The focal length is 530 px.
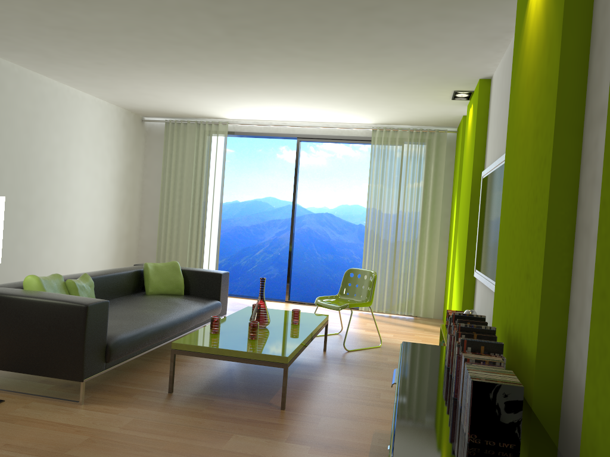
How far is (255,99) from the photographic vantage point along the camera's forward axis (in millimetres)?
6342

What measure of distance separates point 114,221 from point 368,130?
12.6 ft

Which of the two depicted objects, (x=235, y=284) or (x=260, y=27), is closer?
(x=260, y=27)

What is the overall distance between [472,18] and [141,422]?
10.7 feet

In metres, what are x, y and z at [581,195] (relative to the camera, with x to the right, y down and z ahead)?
(1.01, -0.12, 1.94)

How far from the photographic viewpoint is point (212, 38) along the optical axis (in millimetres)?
4251

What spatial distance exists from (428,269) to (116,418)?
197 inches

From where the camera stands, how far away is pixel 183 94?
633 cm

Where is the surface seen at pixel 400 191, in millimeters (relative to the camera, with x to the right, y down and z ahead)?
(1319, -514, 7290)

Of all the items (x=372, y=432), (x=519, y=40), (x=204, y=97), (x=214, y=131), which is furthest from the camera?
(x=214, y=131)

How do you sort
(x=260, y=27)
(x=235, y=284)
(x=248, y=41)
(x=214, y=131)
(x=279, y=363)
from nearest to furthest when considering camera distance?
1. (x=279, y=363)
2. (x=260, y=27)
3. (x=248, y=41)
4. (x=214, y=131)
5. (x=235, y=284)

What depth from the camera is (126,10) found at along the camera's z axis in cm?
377

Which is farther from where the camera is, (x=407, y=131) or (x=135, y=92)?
(x=407, y=131)

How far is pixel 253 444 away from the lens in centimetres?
286

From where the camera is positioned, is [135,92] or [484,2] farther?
[135,92]

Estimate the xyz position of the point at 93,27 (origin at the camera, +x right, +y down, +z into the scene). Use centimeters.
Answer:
(-168, -159, 418)

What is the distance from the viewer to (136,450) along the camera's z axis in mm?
2687

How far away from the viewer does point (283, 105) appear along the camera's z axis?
6561 mm

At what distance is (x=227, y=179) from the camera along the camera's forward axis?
13587 millimetres

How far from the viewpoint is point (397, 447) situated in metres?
1.57

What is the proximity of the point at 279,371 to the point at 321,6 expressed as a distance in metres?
2.74

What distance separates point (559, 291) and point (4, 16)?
432 centimetres

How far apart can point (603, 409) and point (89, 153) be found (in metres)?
6.71
